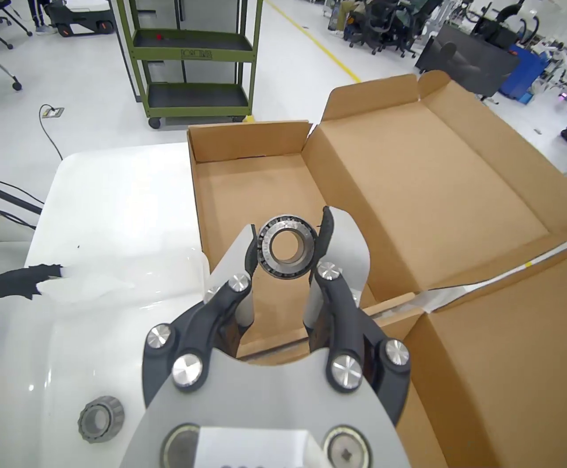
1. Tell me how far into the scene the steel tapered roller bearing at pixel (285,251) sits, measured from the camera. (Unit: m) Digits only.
0.296
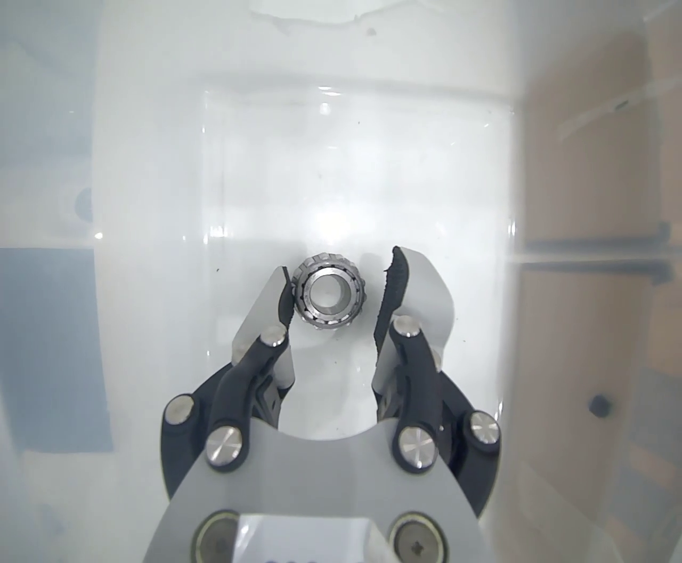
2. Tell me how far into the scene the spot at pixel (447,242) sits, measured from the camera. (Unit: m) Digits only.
0.140
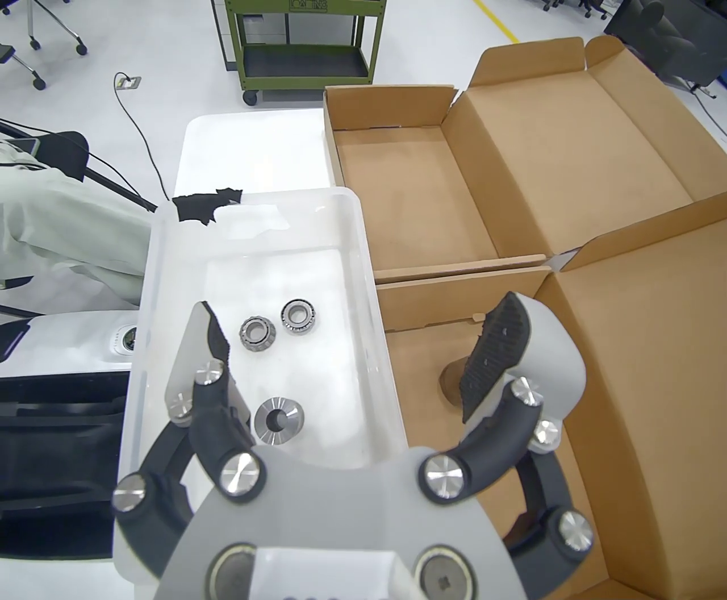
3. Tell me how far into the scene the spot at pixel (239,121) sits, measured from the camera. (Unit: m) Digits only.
0.445
